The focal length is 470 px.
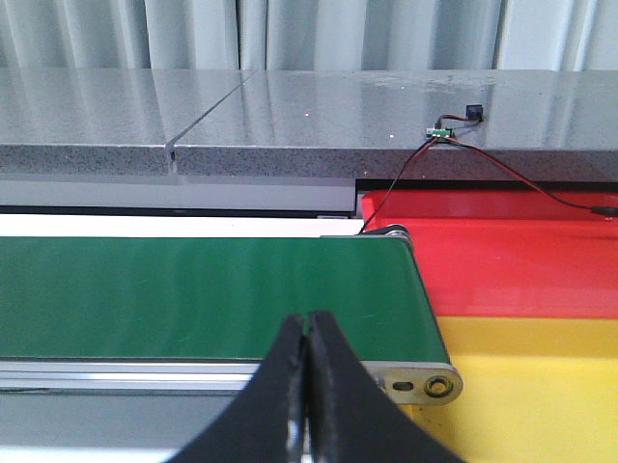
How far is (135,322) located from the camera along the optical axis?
0.303 m

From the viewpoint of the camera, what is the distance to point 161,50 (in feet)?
3.521

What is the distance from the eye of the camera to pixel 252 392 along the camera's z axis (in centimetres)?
7.9

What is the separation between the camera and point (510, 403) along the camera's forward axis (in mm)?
327

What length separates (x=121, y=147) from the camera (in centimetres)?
56.4

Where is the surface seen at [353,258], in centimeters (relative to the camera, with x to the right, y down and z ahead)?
(3.8, 3.0, 37.1)

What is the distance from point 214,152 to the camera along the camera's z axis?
0.562 m

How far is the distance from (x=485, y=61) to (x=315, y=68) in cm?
37.8

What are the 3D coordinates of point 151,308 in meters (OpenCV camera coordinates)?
(-0.103, 0.058, 0.317)

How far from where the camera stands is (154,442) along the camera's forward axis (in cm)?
30.2

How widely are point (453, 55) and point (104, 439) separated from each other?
40.44 inches

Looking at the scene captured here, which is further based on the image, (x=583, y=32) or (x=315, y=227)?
(x=583, y=32)

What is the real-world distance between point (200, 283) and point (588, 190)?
18.48 inches

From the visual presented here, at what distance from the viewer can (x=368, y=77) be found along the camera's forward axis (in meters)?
0.977

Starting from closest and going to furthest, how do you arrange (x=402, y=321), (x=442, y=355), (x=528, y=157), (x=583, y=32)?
1. (x=442, y=355)
2. (x=402, y=321)
3. (x=528, y=157)
4. (x=583, y=32)

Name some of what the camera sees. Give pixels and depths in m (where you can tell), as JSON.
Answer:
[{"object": "green belt", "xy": [204, 293], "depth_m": 0.332}, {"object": "red tray", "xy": [512, 265], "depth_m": 0.485}, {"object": "red-black wire", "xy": [500, 165]}, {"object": "yellow tray", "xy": [541, 386], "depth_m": 0.340}]

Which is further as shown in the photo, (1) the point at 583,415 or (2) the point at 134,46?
(2) the point at 134,46

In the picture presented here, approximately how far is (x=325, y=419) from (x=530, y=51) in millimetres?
1152
